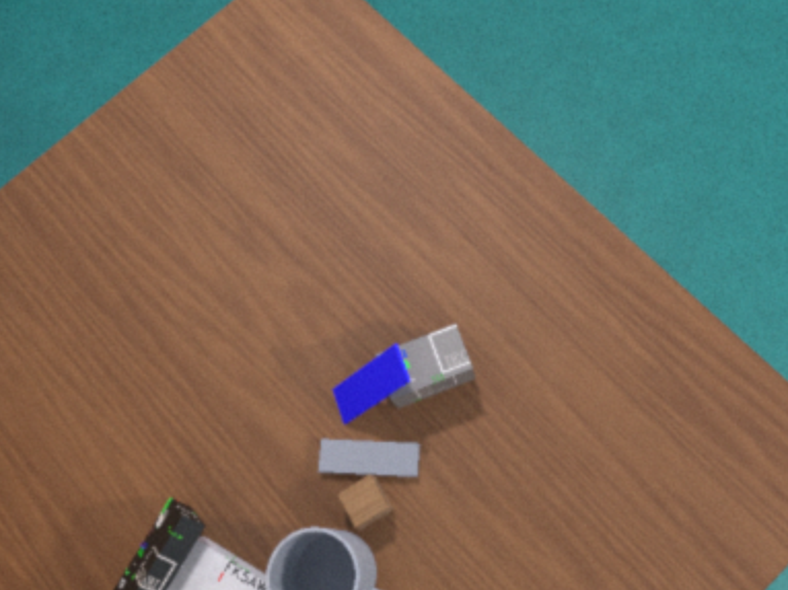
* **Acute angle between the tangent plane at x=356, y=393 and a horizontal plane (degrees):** 44
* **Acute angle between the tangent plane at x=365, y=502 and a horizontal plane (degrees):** 0
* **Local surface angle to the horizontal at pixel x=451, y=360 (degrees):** 1
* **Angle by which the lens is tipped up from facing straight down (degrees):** 18
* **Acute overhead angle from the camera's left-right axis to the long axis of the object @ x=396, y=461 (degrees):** 4
